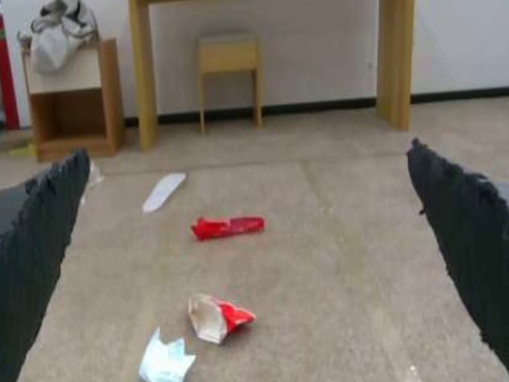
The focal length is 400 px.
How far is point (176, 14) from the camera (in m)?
2.37
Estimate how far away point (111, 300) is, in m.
1.02
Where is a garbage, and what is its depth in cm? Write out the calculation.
Pixel: (166, 363)
Opposite edges: (143, 355), (186, 372)
Apparent size = √((186 − 143)² + (372 − 355)²) = 46 px
Actual size ≈ 9.0 cm
Depth = focal length × actual size / apparent size = 400 × 9.0 / 46 = 78.3 cm
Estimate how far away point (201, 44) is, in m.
2.14
